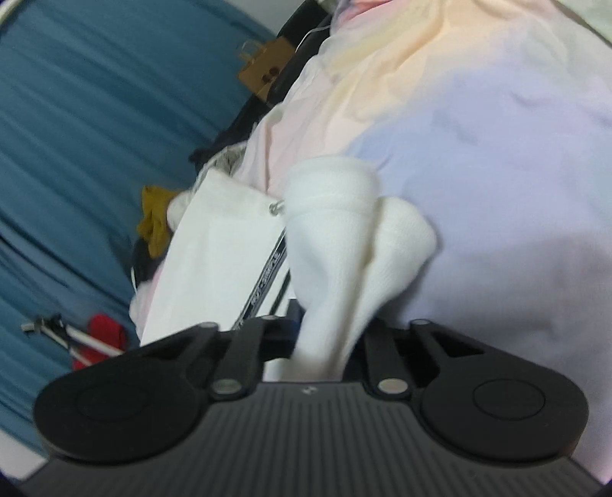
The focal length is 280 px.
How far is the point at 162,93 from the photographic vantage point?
1.132 meters

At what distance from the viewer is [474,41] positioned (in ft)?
0.472

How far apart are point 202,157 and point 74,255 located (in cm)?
86.6

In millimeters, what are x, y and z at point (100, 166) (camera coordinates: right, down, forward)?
(-1019, -361, 1063)

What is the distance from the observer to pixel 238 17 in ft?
3.916

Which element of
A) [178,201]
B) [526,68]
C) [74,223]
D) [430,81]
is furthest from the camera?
[74,223]

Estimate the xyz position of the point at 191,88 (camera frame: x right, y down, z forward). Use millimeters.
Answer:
(-607, -768, 1196)

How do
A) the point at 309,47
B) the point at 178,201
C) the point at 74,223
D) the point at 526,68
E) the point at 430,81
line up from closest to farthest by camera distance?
the point at 526,68 < the point at 430,81 < the point at 309,47 < the point at 178,201 < the point at 74,223

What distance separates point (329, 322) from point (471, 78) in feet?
0.545

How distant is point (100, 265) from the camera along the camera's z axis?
113.1 cm

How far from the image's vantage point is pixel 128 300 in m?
1.215

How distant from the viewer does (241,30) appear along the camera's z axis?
123.1 centimetres

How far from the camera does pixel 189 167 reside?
1.275m

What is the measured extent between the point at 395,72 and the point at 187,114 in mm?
1318

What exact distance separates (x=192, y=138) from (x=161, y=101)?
0.267 m

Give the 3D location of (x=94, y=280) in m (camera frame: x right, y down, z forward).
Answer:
(-1.100, 0.202, 1.122)

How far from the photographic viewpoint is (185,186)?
1282mm

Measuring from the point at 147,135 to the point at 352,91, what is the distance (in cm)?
129.3

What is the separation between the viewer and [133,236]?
1.199 metres

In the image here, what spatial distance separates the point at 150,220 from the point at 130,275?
493 mm

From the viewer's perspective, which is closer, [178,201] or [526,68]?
[526,68]

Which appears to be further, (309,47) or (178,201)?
(178,201)

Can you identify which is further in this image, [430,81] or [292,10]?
[292,10]
